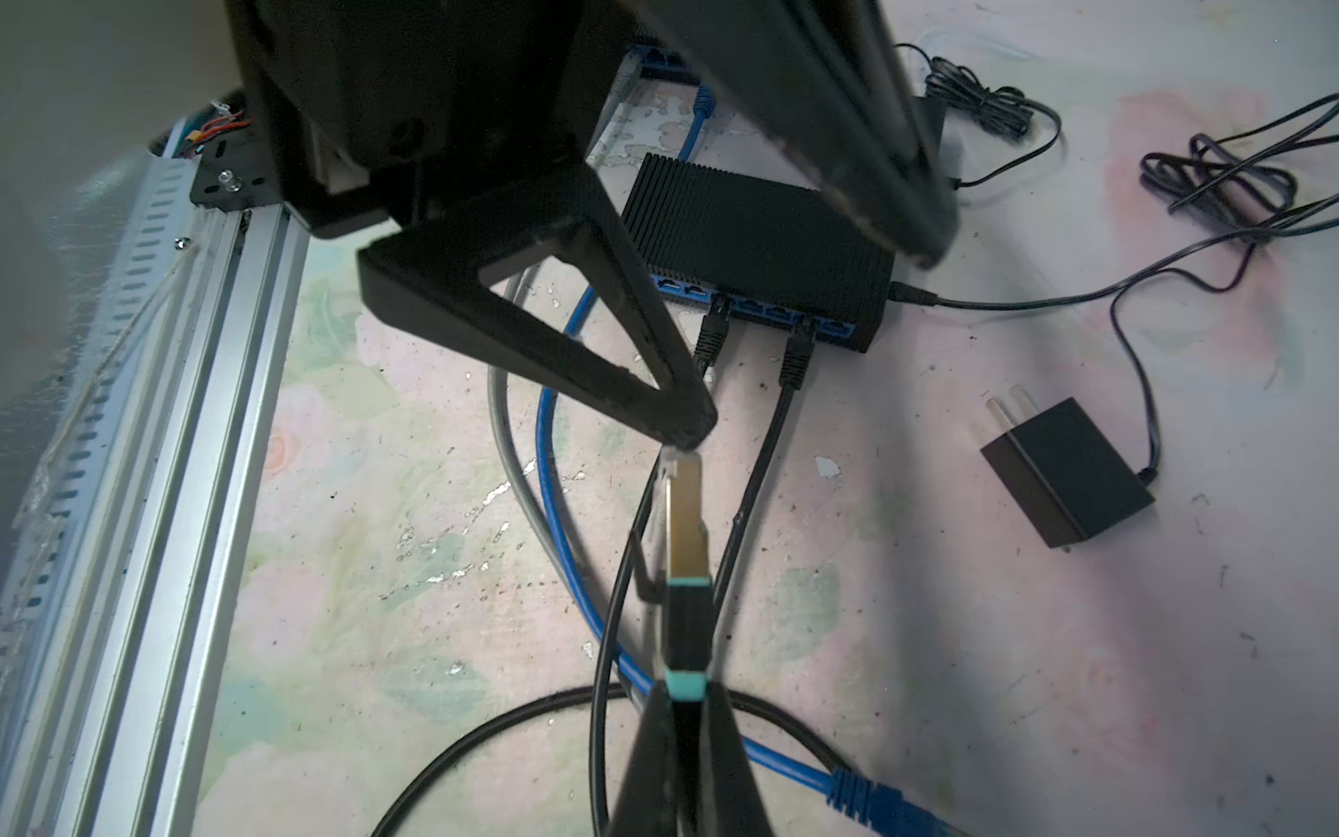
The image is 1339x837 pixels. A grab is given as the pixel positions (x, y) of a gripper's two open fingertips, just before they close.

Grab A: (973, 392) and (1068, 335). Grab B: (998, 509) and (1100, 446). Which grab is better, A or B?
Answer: B

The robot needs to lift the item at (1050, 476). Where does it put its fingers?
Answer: [[1014, 386], [1084, 589]]

